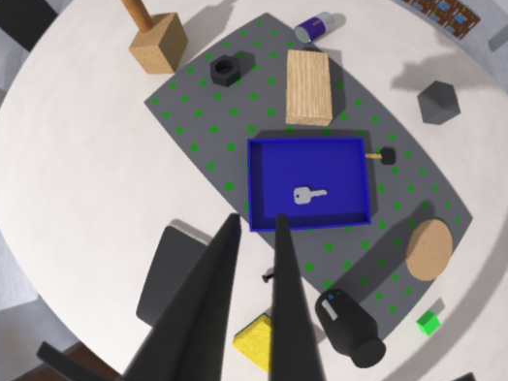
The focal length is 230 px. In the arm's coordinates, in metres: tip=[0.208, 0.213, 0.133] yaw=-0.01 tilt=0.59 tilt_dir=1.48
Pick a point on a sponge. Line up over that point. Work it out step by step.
Sponge: pixel (255, 341)
Spot straight below the gripper: (265, 218)
Offset right in the picture ≈ -0.013 m
Offset up in the picture ≈ -0.149 m
Picture right, in the arm's axes = (cos(yaw), sin(yaw)) = (cos(-0.01), sin(-0.01)) = (1.000, -0.010)
Picture up, in the arm's axes = (-sin(yaw), cos(yaw)) = (0.010, 1.000)
Move = offset right × picture right + offset up × picture up = -0.013 × (1.000, -0.010) + (-0.149) × (0.010, 1.000) = (-0.014, -0.149) m
Goal = tip + move = (0.208, 0.213) + (-0.014, -0.149) = (0.194, 0.064) m
Distance to move = √((-0.014)² + (-0.149)²) = 0.150 m
Lined up already (within 0.02 m)? 0.150 ≥ 0.02, so no
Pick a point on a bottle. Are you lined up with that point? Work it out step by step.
Bottle: pixel (350, 328)
Spot straight below the gripper: (265, 218)
Offset right in the picture ≈ 0.074 m
Offset up in the picture ≈ -0.098 m
Picture right, in the arm's axes = (cos(yaw), sin(yaw)) = (cos(-0.01), sin(-0.01)) = (1.000, -0.010)
Picture up, in the arm's axes = (-sin(yaw), cos(yaw)) = (0.010, 1.000)
Move = offset right × picture right + offset up × picture up = 0.074 × (1.000, -0.010) + (-0.098) × (0.010, 1.000) = (0.073, -0.099) m
Goal = tip + move = (0.208, 0.213) + (0.073, -0.099) = (0.281, 0.114) m
Distance to move = √(0.073² + (-0.099)²) = 0.123 m
Lined up (within 0.02 m)? 0.123 ≥ 0.02, so no
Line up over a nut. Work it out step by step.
Nut: pixel (222, 65)
Spot straight below the gripper: (265, 218)
Offset right in the picture ≈ -0.066 m
Offset up in the picture ≈ 0.206 m
Picture right, in the arm's axes = (cos(yaw), sin(yaw)) = (cos(-0.01), sin(-0.01)) = (1.000, -0.010)
Picture up, in the arm's axes = (-sin(yaw), cos(yaw)) = (0.010, 1.000)
Move = offset right × picture right + offset up × picture up = -0.066 × (1.000, -0.010) + 0.206 × (0.010, 1.000) = (-0.064, 0.207) m
Goal = tip + move = (0.208, 0.213) + (-0.064, 0.207) = (0.144, 0.420) m
Distance to move = √((-0.064)² + 0.207²) = 0.217 m
Lined up already (within 0.02 m)? 0.217 ≥ 0.02, so no
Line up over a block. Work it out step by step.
Block: pixel (308, 88)
Spot straight below the gripper: (265, 218)
Offset right in the picture ≈ 0.049 m
Offset up in the picture ≈ 0.157 m
Picture right, in the arm's axes = (cos(yaw), sin(yaw)) = (cos(-0.01), sin(-0.01)) = (1.000, -0.010)
Picture up, in the arm's axes = (-sin(yaw), cos(yaw)) = (0.010, 1.000)
Move = offset right × picture right + offset up × picture up = 0.049 × (1.000, -0.010) + 0.157 × (0.010, 1.000) = (0.051, 0.157) m
Goal = tip + move = (0.208, 0.213) + (0.051, 0.157) = (0.259, 0.370) m
Distance to move = √(0.051² + 0.157²) = 0.165 m
Lined up already (within 0.02 m)? 0.165 ≥ 0.02, so no
